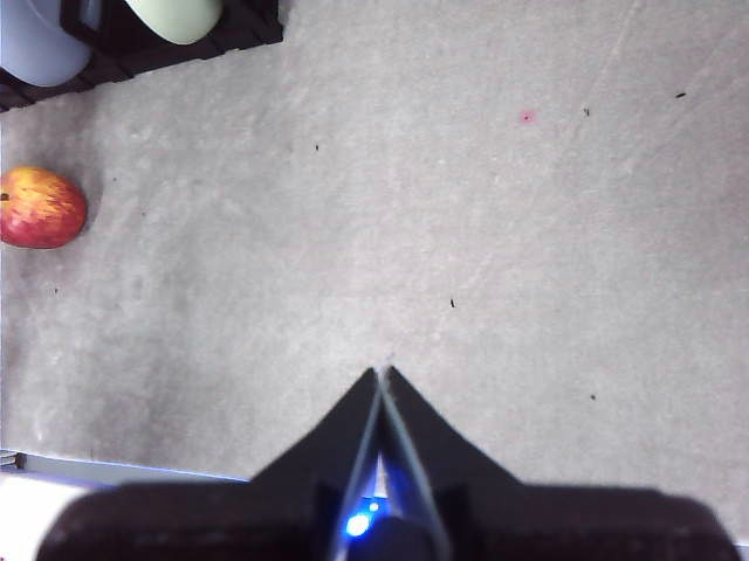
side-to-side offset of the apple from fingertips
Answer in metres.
0.294 left

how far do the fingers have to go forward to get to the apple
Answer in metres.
0.333

